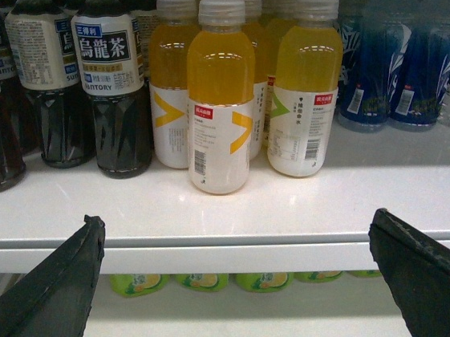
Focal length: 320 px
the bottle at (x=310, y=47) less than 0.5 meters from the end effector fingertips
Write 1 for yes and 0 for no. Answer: 1
